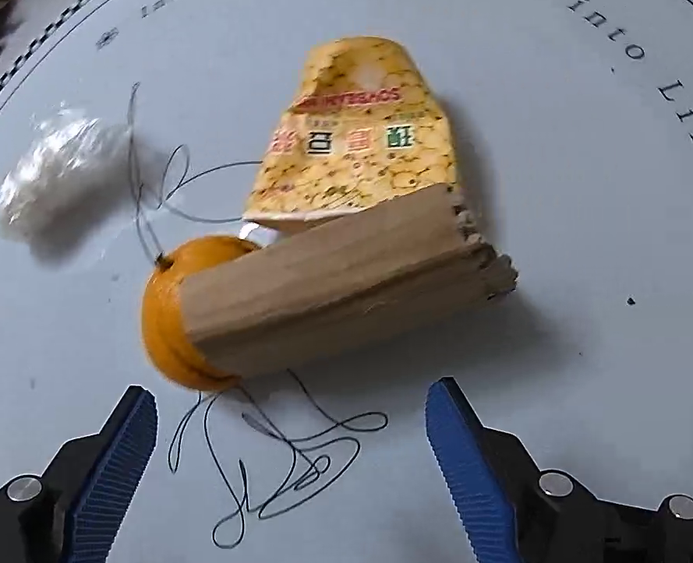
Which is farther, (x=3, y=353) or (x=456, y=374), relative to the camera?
(x=3, y=353)

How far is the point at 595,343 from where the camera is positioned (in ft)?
0.559

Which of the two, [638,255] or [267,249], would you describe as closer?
[267,249]

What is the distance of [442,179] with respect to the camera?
0.596ft

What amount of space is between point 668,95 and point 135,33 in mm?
375

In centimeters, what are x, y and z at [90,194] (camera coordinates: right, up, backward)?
(-16.3, 5.6, -27.2)

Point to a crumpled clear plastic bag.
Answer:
(58, 173)

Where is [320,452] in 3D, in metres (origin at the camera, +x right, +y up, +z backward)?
(-0.009, -0.069, -0.186)

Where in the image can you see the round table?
(681, 368)

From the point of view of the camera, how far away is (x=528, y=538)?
0.069 metres

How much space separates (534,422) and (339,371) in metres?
0.082

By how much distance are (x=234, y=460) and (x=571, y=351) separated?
0.481 ft

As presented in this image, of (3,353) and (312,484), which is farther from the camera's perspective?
(3,353)

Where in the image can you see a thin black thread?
[285,462]

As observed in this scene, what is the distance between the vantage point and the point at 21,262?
0.900ft

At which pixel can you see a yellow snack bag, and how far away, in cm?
(354, 135), 20.1 cm

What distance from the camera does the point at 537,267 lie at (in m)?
0.186

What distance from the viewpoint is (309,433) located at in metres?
0.190

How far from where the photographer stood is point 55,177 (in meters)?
0.237

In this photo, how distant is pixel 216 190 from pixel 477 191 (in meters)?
0.133

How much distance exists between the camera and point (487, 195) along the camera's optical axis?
0.663 feet

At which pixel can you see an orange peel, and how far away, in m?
[166, 321], 0.168 m
